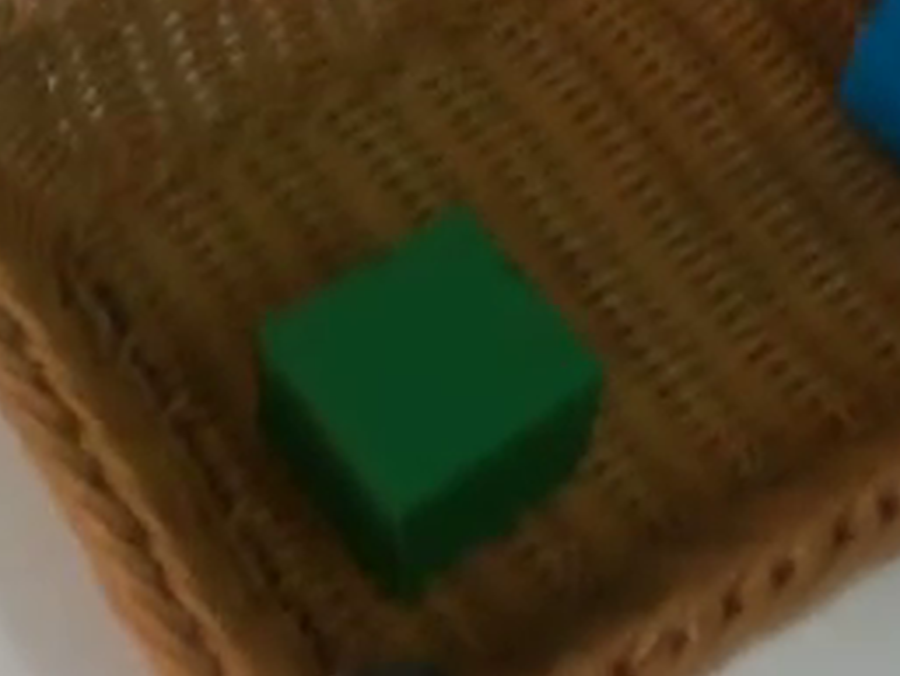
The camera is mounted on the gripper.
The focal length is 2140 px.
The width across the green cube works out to 5.9 centimeters.
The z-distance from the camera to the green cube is 40.5 centimeters.
